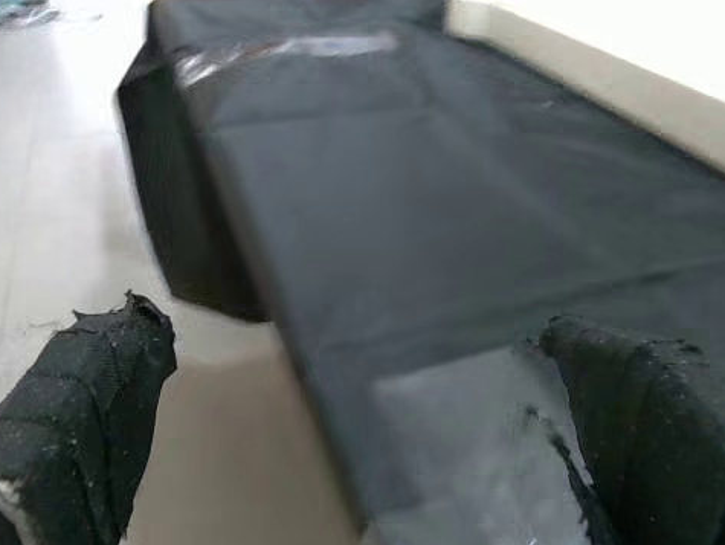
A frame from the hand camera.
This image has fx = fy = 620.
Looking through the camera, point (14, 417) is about 7 centimeters away.
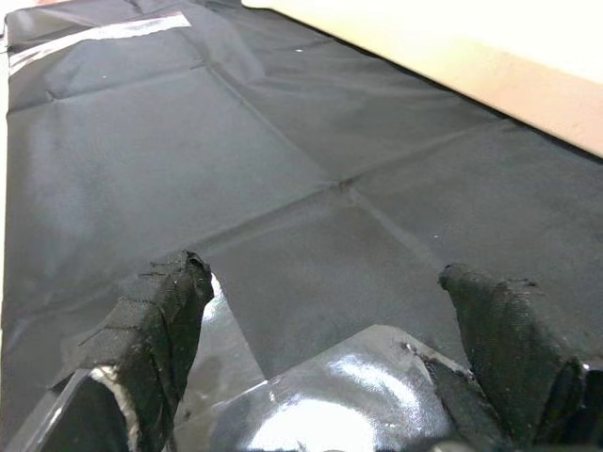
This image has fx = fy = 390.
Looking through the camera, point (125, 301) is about 7 centimeters away.
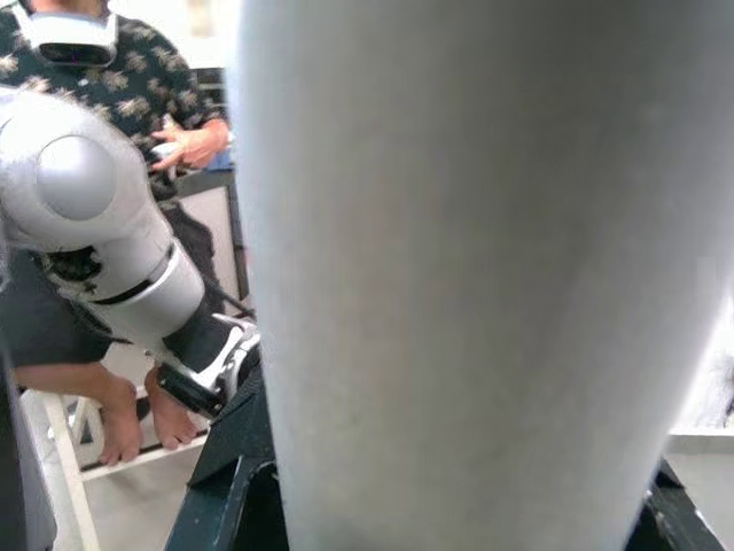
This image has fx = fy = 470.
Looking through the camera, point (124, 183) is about 24 centimeters away.
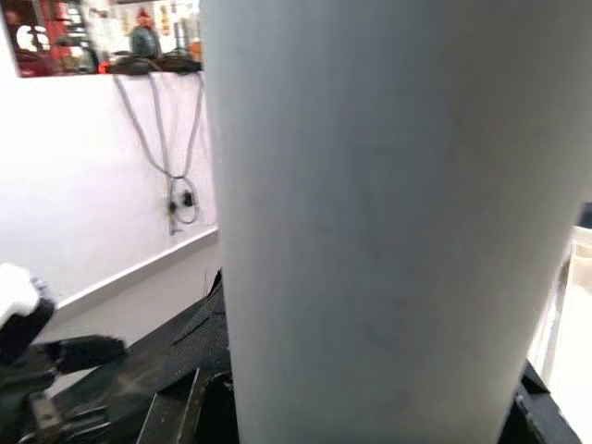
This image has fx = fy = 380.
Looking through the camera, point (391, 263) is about 5 centimeters away.
